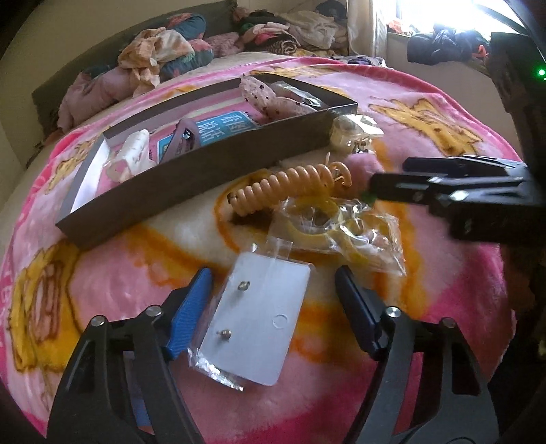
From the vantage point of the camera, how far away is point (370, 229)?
115 mm

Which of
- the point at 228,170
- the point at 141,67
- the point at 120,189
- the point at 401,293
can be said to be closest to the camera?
the point at 401,293

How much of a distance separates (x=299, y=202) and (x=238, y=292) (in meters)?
0.066

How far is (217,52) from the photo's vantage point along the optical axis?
3.768 feet

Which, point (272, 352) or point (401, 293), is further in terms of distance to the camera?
point (401, 293)

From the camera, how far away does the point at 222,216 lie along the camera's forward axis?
138 mm

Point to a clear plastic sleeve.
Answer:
(254,324)

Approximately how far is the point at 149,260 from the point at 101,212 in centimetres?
5.8

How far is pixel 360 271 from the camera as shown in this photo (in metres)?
0.111

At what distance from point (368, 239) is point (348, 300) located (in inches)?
1.61

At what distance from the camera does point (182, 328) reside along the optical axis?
69 millimetres

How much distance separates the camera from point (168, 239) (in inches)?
5.16

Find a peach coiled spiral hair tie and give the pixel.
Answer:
[290,184]

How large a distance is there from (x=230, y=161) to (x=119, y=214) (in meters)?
0.098

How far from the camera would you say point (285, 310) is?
0.091m

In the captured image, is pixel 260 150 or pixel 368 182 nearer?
pixel 368 182

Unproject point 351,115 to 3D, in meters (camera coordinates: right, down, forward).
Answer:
(0.070, -0.090, 0.162)

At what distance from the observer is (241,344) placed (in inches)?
3.20

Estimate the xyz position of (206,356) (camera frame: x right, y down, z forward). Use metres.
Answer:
(-0.030, 0.064, 0.077)
